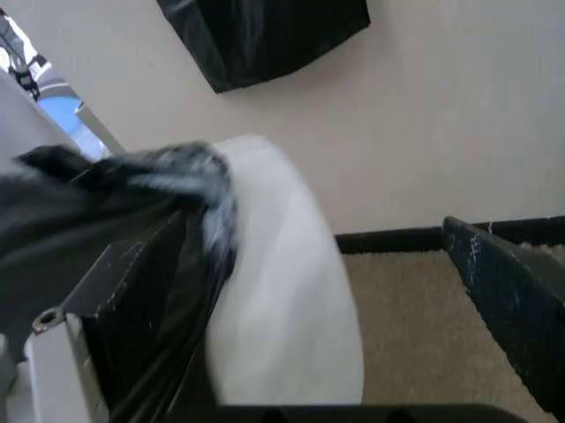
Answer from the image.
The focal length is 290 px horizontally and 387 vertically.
> For this image, determine the depth of pixel (x=471, y=217). Roughly is fine.
~52 cm.
